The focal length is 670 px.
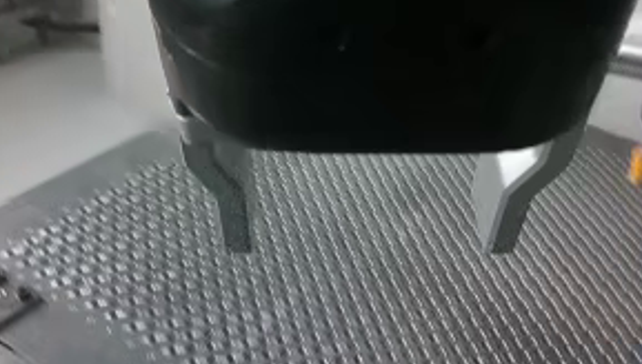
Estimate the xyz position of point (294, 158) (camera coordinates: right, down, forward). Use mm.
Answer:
(-30, -26, 761)

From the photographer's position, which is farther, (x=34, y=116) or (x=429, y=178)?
(x=34, y=116)

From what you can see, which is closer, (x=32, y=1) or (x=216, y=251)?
(x=216, y=251)

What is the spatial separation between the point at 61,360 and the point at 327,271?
0.24 meters

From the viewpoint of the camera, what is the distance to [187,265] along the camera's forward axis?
596 mm

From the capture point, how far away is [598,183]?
2.652ft

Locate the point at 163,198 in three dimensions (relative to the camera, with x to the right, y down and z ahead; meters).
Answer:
(-0.157, 0.017, 0.670)

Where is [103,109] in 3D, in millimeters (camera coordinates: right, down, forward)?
(-664, -220, 2070)

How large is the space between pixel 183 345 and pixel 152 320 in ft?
0.12

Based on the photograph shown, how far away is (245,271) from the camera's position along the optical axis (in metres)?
0.60

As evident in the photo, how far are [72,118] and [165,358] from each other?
1653 mm

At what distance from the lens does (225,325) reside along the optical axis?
1.783ft

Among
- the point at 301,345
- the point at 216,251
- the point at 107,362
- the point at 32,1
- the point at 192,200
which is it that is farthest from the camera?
the point at 32,1

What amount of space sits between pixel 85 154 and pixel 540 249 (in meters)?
1.48

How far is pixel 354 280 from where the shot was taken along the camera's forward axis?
0.61 m

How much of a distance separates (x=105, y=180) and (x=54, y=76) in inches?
66.62

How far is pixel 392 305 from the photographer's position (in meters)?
0.59

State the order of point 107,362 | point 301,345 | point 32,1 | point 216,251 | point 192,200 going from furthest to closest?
1. point 32,1
2. point 192,200
3. point 216,251
4. point 301,345
5. point 107,362

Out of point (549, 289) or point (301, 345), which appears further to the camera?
point (549, 289)

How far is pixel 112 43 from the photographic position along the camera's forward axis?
6.811ft

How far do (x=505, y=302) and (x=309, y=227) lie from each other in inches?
7.75

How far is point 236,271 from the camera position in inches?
23.49

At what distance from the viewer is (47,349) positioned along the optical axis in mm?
499
